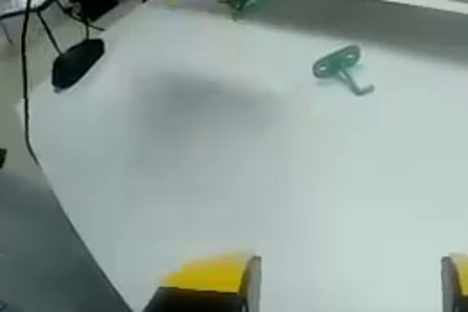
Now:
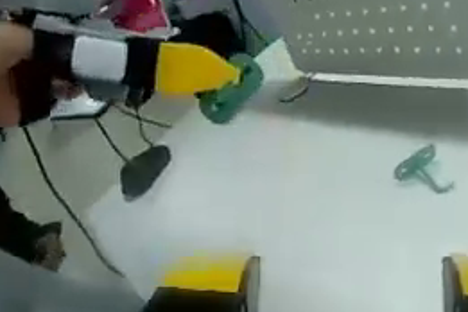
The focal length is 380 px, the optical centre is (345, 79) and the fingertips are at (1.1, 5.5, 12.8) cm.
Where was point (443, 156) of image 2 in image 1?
[368, 61]
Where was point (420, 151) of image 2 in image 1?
[342, 50]
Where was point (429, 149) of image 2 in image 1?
[352, 50]
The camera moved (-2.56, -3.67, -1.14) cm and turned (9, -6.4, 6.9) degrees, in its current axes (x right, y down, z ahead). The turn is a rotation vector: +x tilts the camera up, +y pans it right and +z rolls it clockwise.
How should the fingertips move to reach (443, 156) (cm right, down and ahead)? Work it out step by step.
Same point in image 1: (368, 61)
Lens distortion: too large to triangulate
Depth by eye ≈ 33.6 cm
Right of the camera ≈ 9.0 cm
Down from the camera ≈ 7.1 cm
From the fingertips = (right, down, depth) - fingertips = (9.0, 7.1, 33.6) - (1.1, 5.5, 12.8) = (7.9, 1.6, 20.8) cm
Between the fingers? no
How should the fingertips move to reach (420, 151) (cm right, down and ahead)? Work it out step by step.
Same point in image 1: (342, 50)
Lens distortion: small
With the camera's turn undone = (342, 50) rotated by (-9, 6.4, -6.9) degrees = (385, 108)
Shift in y = 108 - 151 = -43 px
Pixels from centre = 108 - 79 = 29 px
Depth = (focal length * move down - pixels from centre * move ahead) / shift = (380 * (-3.67) - 29 * (-1.14)) / (-43) = (-1394.6 - (-33.06)) / (-43) = -1361.54 / (-43) = 31.7 cm
Right of the camera ≈ 6.4 cm
Down from the camera ≈ 6.1 cm
From the fingertips = (right, down, depth) - fingertips = (6.4, 6.1, 31.7) - (1.1, 5.5, 12.8) = (5.3, 0.6, 18.9) cm
Between the fingers? no
